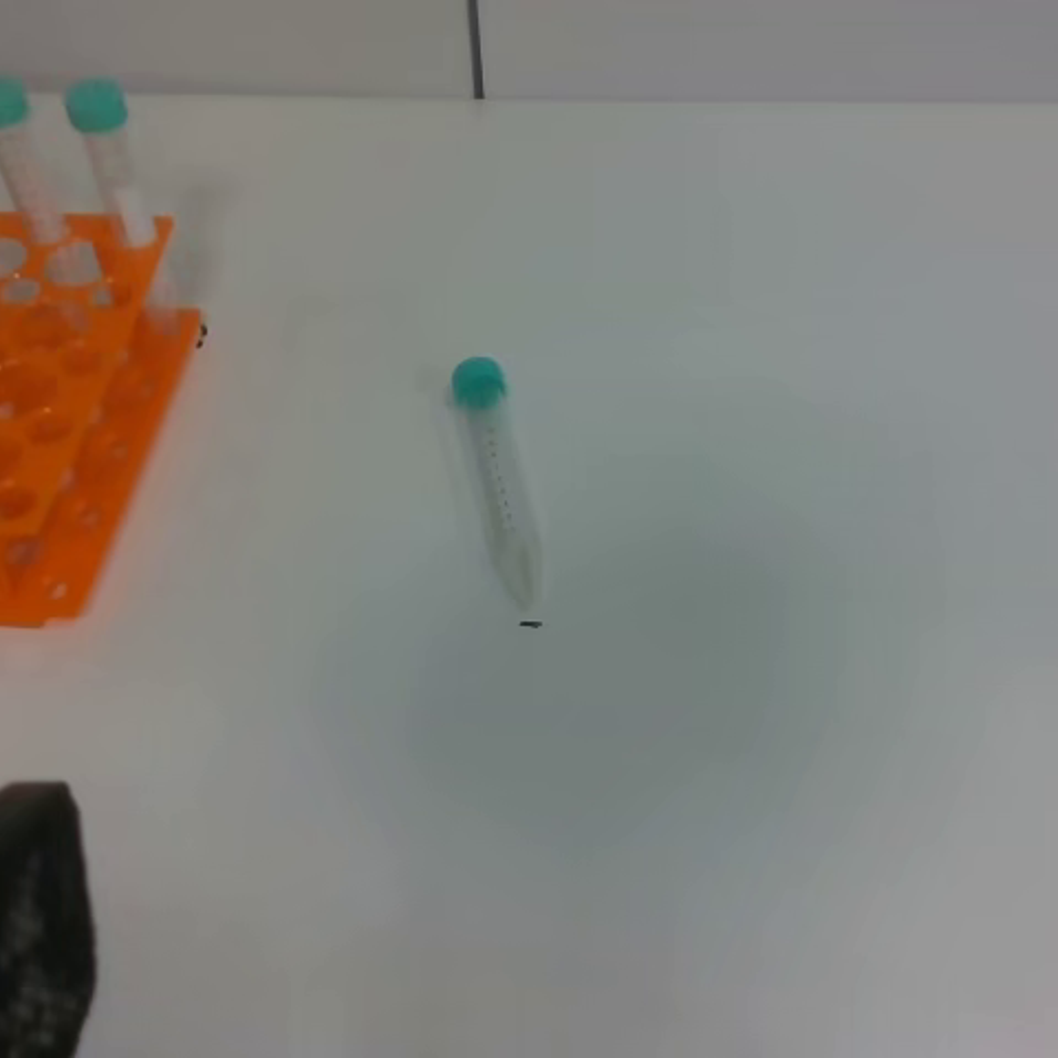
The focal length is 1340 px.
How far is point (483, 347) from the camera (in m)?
0.57
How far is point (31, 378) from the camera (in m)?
0.48
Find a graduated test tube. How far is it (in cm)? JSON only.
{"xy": [479, 386], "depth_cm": 54.0}
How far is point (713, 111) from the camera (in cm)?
68.9
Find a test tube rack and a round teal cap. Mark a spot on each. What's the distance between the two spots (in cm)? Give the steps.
Test tube rack: pixel (9, 395), depth ≈ 48.4 cm
Round teal cap: pixel (93, 100), depth ≈ 47.7 cm
Offset across the image ≈ 10.8 cm
Depth offset = 48.4 - 47.7 = 0.7 cm
Total distance = sqrt(offset across the image^2 + depth offset^2) = sqrt(10.8^2 + 0.7^2) = 10.8 cm
